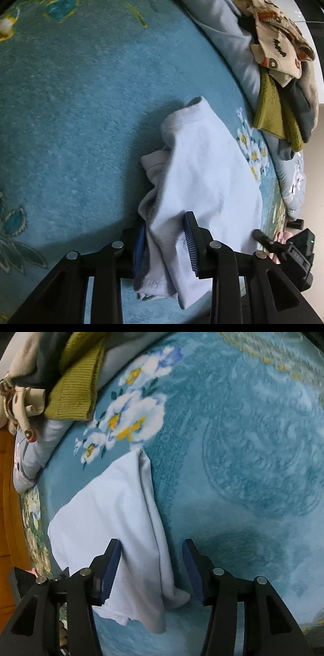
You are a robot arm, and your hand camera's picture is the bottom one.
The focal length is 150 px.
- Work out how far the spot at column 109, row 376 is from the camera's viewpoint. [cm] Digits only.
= 16.6
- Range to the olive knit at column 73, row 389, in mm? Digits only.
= 161
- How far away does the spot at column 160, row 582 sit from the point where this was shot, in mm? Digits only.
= 110
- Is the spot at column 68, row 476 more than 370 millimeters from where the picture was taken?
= nope
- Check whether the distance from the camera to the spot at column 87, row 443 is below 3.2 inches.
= nope
